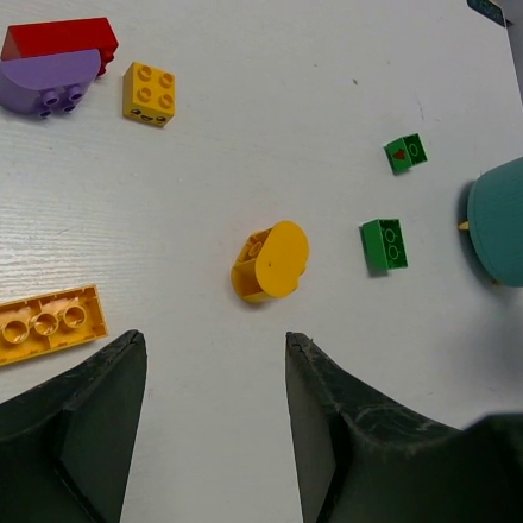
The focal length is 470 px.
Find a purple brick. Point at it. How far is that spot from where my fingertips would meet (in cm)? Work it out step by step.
Where the fingertips would meet: pixel (214, 342), depth: about 14.9 cm
Purple brick: pixel (45, 83), depth: about 26.6 cm
Forward = object depth - fingertip depth = 26.6 - 14.9 = 11.7 cm
Right of the fingertips: about -10.1 cm
Down from the fingertips: about -13.5 cm
Distance = sqrt(forward^2 + right^2 + down^2) = sqrt(11.7^2 + (-10.1)^2 + (-13.5)^2) = 20.5 cm
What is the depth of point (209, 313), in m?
0.339
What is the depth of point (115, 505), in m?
0.114
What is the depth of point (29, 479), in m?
0.065
